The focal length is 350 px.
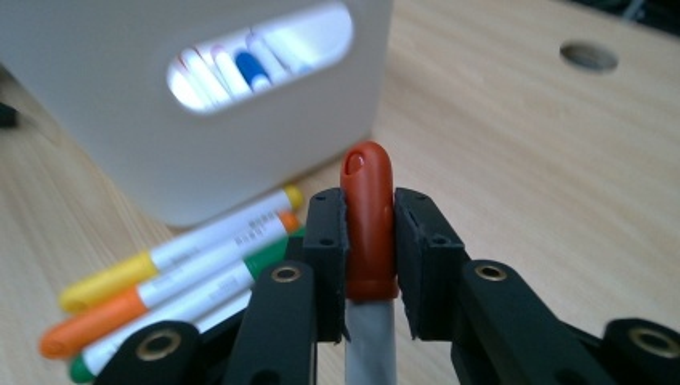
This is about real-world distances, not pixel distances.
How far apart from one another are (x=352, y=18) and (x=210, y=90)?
0.146 metres

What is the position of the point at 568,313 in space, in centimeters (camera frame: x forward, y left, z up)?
(18.1, -12.0, -6.4)

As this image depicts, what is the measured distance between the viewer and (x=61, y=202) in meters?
0.227

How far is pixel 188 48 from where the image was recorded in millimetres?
123

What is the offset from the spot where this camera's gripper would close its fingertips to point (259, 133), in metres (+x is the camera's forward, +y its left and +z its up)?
(0.062, 0.049, 0.036)

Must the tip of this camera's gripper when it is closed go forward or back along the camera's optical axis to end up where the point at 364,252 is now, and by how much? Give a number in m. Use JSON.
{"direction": "back", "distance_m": 0.022}

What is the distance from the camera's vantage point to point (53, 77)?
11.1cm

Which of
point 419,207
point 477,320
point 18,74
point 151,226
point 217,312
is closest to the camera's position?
point 477,320

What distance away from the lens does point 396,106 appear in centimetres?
27.9

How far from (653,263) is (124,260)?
304mm

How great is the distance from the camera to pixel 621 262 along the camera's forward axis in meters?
0.198

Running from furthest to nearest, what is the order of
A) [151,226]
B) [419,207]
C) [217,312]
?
[151,226]
[217,312]
[419,207]

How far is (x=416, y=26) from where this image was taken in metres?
0.350

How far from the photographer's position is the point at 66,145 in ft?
0.849

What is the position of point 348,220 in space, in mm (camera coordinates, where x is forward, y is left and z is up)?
(96, -3, -8)

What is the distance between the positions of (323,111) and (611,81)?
0.270 m

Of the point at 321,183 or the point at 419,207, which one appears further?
the point at 321,183

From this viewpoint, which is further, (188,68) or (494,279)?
(188,68)

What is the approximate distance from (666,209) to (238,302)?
0.265 meters

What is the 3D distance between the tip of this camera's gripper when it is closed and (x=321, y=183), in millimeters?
123

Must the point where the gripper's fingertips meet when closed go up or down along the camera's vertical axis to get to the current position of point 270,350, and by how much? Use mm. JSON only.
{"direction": "down", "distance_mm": 17}

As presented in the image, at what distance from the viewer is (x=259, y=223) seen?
199 millimetres

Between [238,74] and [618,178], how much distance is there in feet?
0.927

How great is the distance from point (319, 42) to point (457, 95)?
121 mm

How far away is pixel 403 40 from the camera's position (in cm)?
33.4

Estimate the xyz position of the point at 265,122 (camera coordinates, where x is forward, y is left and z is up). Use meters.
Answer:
(0.171, 0.036, 0.034)

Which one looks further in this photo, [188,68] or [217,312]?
[188,68]
